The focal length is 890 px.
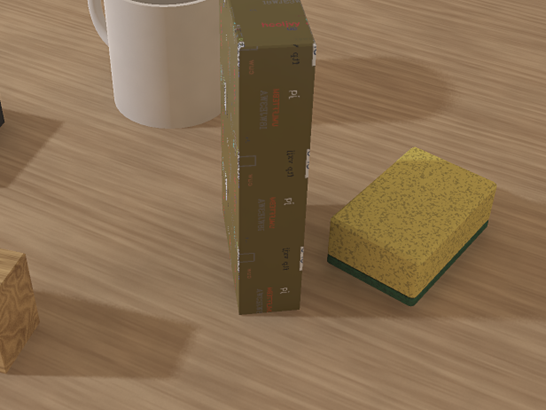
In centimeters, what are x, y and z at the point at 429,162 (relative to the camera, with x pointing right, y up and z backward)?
(9.8, 2.6, -56.0)

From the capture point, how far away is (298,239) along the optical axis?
0.473 meters

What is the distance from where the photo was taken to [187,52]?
0.607 meters

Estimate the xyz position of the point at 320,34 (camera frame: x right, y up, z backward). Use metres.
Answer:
(0.040, 0.144, -0.755)

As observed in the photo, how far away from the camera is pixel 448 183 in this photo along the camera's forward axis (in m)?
0.544

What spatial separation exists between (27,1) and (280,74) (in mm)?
453

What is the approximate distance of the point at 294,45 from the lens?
1.306ft

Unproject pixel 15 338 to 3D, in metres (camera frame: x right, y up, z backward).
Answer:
(-0.135, -0.070, -0.470)

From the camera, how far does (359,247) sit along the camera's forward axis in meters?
0.513

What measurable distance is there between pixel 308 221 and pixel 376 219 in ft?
0.210

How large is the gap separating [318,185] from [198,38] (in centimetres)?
12.8

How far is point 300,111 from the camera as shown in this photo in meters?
0.421

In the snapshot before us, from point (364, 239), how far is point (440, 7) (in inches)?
14.35

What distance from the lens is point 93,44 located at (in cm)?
73.1

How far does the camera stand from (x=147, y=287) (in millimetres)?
519

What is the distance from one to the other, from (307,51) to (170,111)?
0.249 metres

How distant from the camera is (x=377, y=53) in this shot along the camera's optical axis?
0.733 metres
